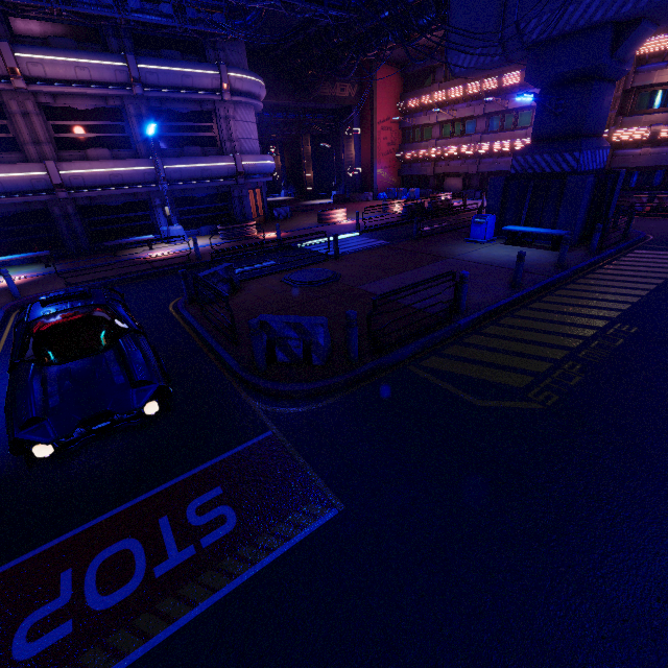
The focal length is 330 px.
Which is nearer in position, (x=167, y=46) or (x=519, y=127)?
(x=167, y=46)

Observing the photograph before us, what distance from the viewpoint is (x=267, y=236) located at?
2080 centimetres

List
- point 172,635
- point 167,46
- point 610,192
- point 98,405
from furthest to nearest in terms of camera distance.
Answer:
point 167,46 > point 610,192 > point 98,405 > point 172,635

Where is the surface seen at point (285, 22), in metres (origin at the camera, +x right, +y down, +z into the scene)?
(-3.33, -21.40, 22.94)

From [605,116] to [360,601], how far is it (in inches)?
755

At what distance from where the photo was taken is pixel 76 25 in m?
16.4

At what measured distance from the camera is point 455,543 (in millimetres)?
3646

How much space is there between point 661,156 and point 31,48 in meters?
36.2

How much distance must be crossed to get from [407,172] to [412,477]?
39559 mm

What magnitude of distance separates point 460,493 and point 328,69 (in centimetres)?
3113

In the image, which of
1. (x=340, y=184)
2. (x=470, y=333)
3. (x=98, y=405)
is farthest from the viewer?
(x=340, y=184)

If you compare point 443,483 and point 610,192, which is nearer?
point 443,483

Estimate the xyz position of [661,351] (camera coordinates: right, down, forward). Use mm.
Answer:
(6655, 350, 6793)

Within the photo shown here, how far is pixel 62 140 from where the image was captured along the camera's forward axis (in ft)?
57.2

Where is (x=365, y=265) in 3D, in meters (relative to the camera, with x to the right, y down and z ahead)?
(1.27, -2.72, 13.29)

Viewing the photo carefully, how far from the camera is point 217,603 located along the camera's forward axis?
3.27 meters

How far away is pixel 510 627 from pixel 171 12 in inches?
926

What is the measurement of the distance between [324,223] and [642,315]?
19.3 meters

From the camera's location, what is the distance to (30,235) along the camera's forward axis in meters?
17.9

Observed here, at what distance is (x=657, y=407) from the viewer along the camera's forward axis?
5.34 meters

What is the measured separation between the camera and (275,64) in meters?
29.2

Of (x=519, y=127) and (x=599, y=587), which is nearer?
(x=599, y=587)

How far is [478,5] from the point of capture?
14.8m
